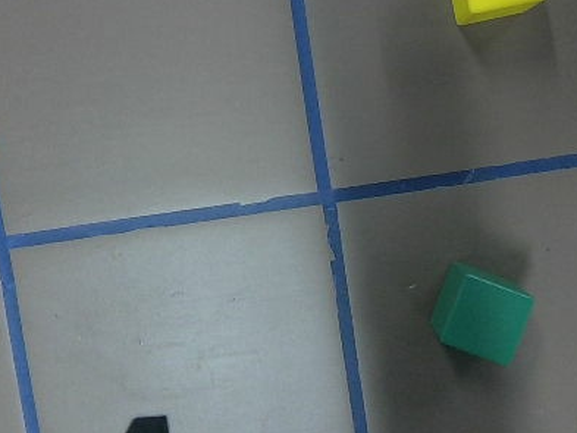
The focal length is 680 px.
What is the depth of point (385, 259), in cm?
49.3
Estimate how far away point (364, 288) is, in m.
0.49
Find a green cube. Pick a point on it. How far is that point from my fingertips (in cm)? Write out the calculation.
Where the fingertips would meet: pixel (372, 426), depth ≈ 16.0 cm
Green cube: pixel (480, 316), depth ≈ 44.6 cm
Ahead = object depth − fingertip depth = 44.6 − 16.0 = 28.6 cm
Right of the fingertips ≈ 9.2 cm
Down from the fingertips ≈ 3.2 cm
Total distance = √(ahead² + right² + down²) = √(28.6² + 9.2² + 3.2²) = 30.2 cm
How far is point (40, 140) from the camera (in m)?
0.49
